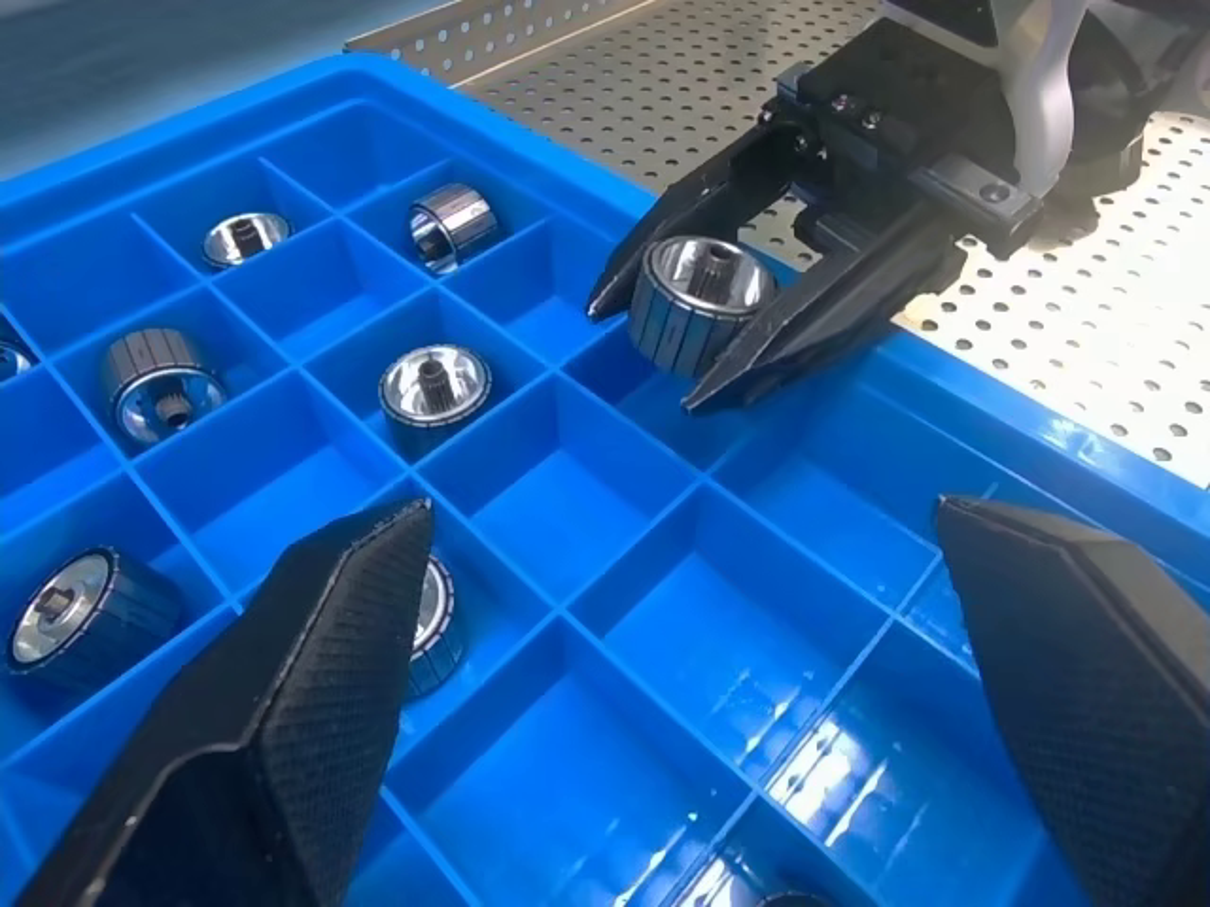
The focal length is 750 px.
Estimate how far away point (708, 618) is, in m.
0.203
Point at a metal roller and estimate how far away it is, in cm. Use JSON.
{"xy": [700, 288], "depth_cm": 19.2}
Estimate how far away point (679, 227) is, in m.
0.204
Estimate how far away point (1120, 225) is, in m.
0.340
